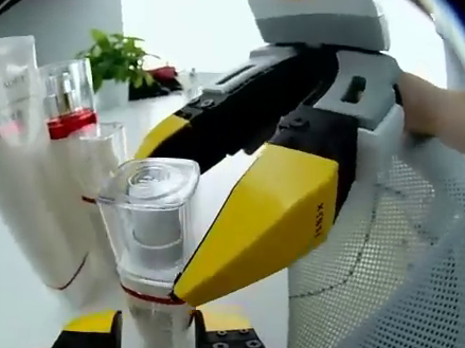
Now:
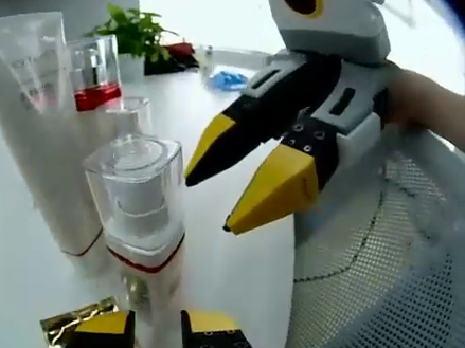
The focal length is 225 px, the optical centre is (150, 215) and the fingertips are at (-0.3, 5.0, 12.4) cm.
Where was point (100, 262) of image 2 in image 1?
[83, 297]
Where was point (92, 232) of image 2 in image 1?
[74, 265]
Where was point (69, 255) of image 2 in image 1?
[52, 289]
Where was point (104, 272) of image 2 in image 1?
[87, 306]
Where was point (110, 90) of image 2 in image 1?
[85, 116]
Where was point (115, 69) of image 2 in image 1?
[90, 94]
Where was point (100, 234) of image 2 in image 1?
[82, 266]
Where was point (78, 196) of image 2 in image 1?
[56, 228]
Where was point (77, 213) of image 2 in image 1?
[57, 245]
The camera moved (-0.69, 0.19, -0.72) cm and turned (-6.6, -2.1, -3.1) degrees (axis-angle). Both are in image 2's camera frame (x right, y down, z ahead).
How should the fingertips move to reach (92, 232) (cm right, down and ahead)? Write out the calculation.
In image 1: (74, 265)
Lens distortion: too large to triangulate
Depth: about 15.2 cm
Right of the camera = (x - centre x) * depth / focal length = (92 - 150) * 15.2 / 225 = -3.9 cm
Down from the camera = (y - centre y) * depth / focal length = (232 - 215) * 15.2 / 225 = 1.1 cm
From the fingertips = (right, down, depth) - fingertips = (-3.9, 1.1, 15.2) - (-0.3, 5.0, 12.4) = (-3.6, -3.9, 2.8) cm
Between the fingers? no
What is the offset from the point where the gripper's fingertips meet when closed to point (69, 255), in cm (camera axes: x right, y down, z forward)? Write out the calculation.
In image 1: (52, 289)
Lens distortion: too large to triangulate
Depth: about 15.5 cm
Right of the camera: about -5.9 cm
Down from the camera: about 2.9 cm
From the fingertips = (right, down, depth) - fingertips = (-5.9, 2.9, 15.5) - (-0.3, 5.0, 12.4) = (-5.6, -2.1, 3.1) cm
Between the fingers? no
